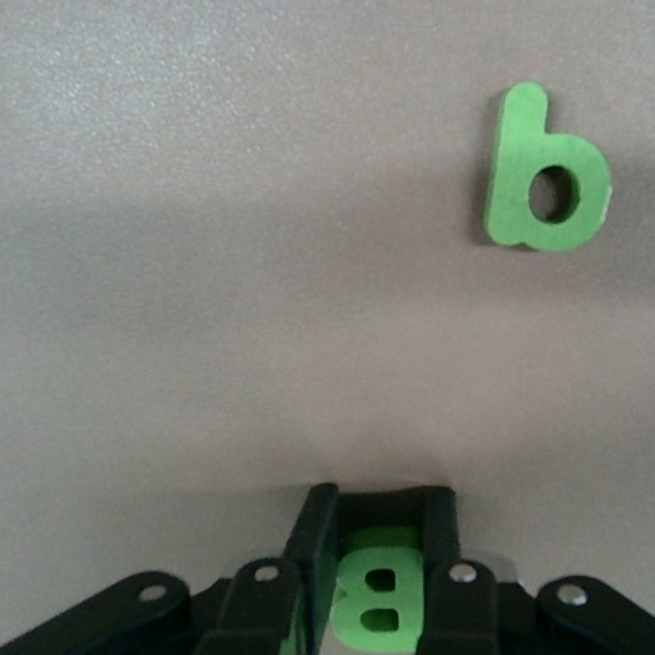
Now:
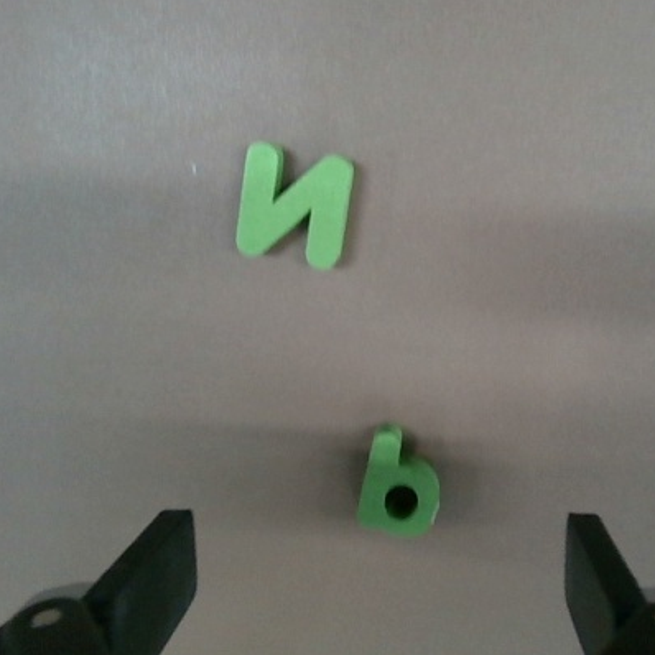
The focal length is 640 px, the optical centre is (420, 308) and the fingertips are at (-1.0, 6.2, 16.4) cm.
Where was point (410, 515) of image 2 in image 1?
[569, 214]
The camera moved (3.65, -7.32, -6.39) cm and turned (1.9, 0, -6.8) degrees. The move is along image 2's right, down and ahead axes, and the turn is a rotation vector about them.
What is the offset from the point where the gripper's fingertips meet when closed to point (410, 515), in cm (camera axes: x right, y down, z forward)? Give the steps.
Match in image 1: (569, 214)
Lens distortion: small
Corrected for the turn = (569, 214) rotated by (-1.9, 0, 6.8) degrees = (577, 254)
Disparity in y = 254 - 515 = -261 px
Pixels from centre = 254 - 308 = -54 px
Depth = (focal length * move down - pixels from centre * move ahead) / disparity = (640 * (-7.32) - (-54) * (-6.39)) / (-261) = (-4684.8 - 345.06) / (-261) = -5029.86 / (-261) = 19.3 cm
Right of the camera = (x - centre x) * depth / focal length = (410 - 420) * 19.3 / 640 = -0.3 cm
Down from the camera = (y - centre y) * depth / focal length = (515 - 308) * 19.3 / 640 = 6.2 cm
Offset = (right, down, depth) - fingertips = (-0.3, 6.2, 19.3) - (-1.0, 6.2, 16.4) = (0.7, 0.0, 2.9) cm
Between the fingers? no
